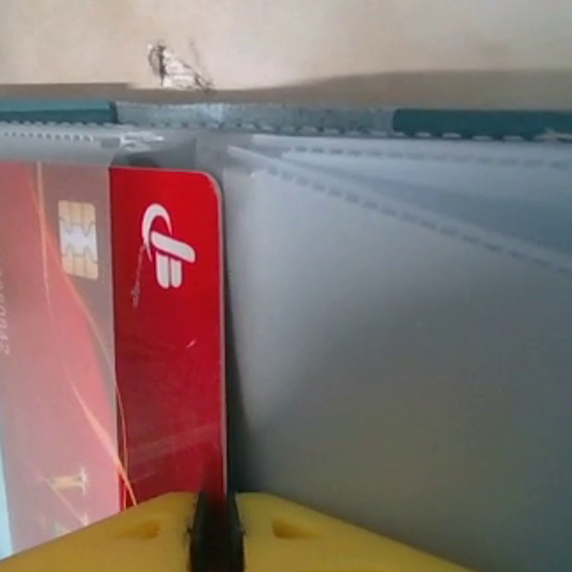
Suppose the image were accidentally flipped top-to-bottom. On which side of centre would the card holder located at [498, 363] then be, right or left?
right

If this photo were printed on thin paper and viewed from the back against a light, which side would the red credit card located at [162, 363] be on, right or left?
right

